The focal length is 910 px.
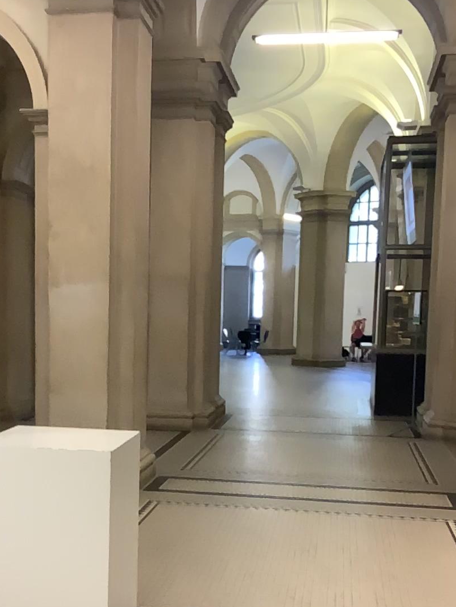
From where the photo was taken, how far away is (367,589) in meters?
4.87

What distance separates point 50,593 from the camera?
3.59 meters

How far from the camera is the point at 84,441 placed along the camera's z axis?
3.71 meters

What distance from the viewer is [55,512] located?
3596 mm
